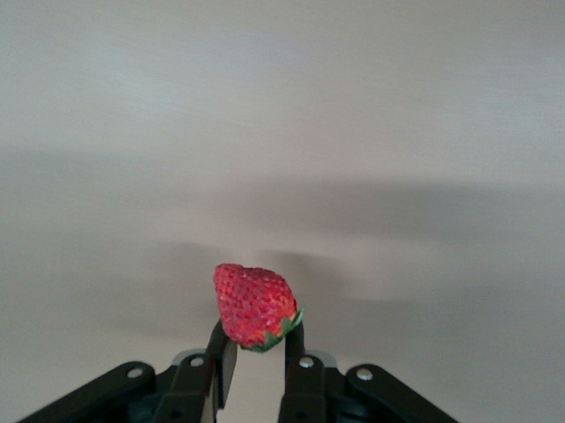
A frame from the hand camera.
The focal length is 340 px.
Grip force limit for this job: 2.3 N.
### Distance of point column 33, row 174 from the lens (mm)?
187

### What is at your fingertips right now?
A strawberry

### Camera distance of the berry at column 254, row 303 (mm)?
136

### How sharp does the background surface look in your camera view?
It looks soft and blurry, with little fine detail visible.

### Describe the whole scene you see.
A red strawberry with green leaves sits between the tips of two black gripper fingers that reach in from the bottom of the view. Behind it is a plain, pale grey surface with soft, darker shadows across it. Nothing else is in sight.

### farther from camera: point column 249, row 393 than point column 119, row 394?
Yes

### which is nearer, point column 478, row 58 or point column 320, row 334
point column 478, row 58

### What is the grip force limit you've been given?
2.3 N

